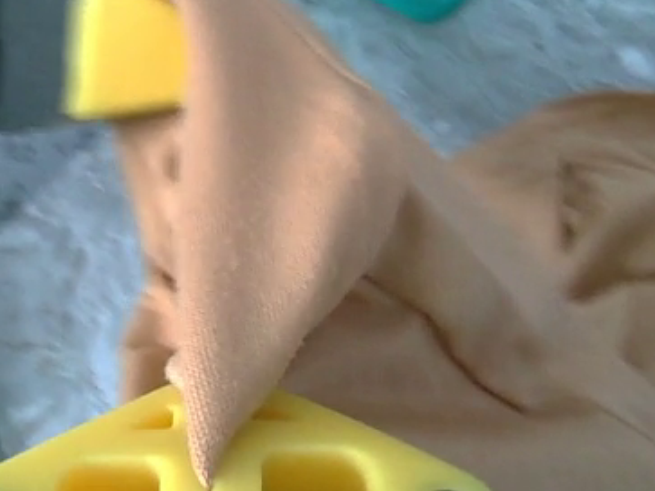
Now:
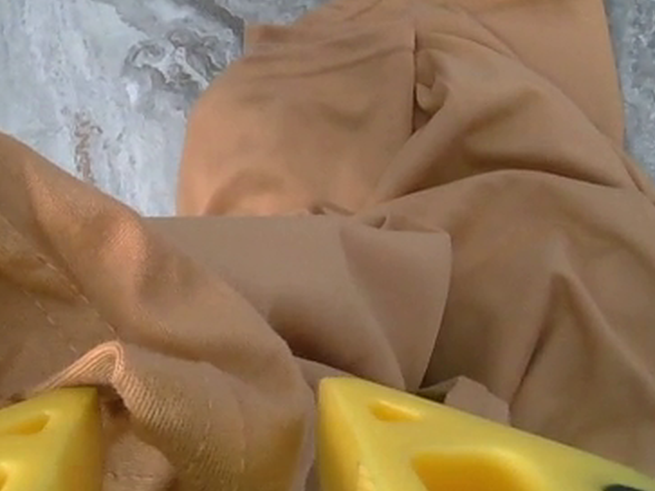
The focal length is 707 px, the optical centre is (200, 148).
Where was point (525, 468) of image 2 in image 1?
on the gripper
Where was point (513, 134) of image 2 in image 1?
out of view
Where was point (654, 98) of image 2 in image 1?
out of view
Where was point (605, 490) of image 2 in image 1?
on the gripper
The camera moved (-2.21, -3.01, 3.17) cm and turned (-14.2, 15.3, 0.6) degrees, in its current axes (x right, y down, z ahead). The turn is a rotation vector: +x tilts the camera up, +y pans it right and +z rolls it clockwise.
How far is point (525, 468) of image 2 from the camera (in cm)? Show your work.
Match in image 1: it moves with the camera, so can't triangulate
Estimated depth ≈ 6.9 cm
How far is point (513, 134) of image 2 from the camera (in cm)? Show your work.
Match in image 1: out of view, so can't triangulate
Estimated depth ≈ 29.3 cm
